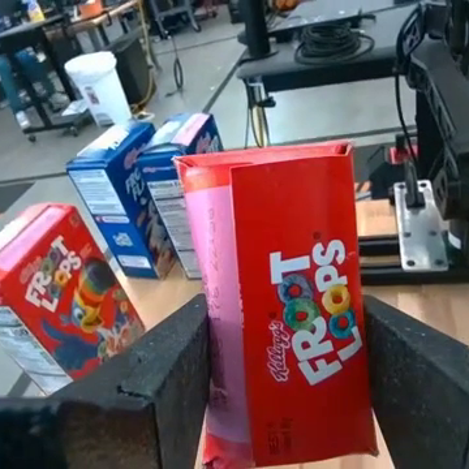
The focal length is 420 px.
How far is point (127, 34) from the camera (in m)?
4.277
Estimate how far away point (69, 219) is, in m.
0.262
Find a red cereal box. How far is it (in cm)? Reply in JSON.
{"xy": [288, 181], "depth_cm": 8.8}
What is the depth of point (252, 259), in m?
0.089
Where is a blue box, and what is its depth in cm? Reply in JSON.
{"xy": [103, 170], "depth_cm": 31.2}
